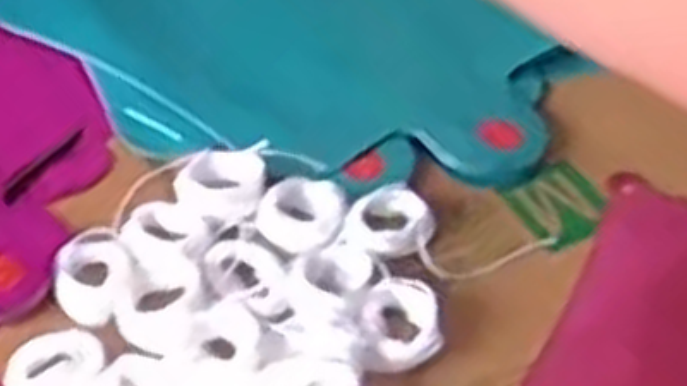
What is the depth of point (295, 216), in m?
0.44
